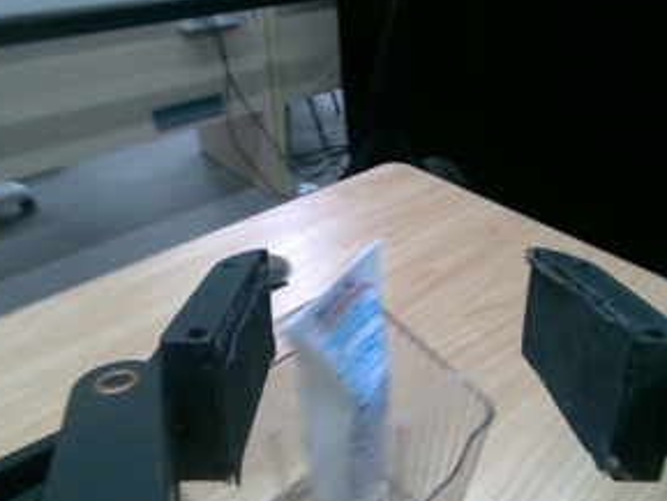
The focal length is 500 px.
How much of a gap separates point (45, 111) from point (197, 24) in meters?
0.437

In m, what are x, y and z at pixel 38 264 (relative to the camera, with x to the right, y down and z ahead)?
(-0.833, 0.040, 1.428)

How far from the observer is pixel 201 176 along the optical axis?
1.848 meters

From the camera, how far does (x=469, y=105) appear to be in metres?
1.226

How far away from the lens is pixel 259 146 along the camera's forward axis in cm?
167.4

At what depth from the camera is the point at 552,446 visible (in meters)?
0.290

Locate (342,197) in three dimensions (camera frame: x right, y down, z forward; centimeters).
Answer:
(1.1, -5.7, 54.7)

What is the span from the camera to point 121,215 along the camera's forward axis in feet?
5.370

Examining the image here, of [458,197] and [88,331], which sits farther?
[458,197]

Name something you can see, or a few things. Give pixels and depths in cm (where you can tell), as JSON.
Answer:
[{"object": "container", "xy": [458, 425], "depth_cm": 21.3}, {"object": "tube", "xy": [351, 386]}]

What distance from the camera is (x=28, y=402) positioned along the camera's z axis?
328 millimetres

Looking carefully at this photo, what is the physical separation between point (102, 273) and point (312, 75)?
87.2 cm

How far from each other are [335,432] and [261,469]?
7.9 cm

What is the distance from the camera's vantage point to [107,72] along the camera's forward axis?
1239 mm

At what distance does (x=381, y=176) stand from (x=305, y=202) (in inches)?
3.97

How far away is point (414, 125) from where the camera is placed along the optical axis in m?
1.390

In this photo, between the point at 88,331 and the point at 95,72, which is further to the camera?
the point at 95,72

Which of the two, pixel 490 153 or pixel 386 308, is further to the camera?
pixel 490 153
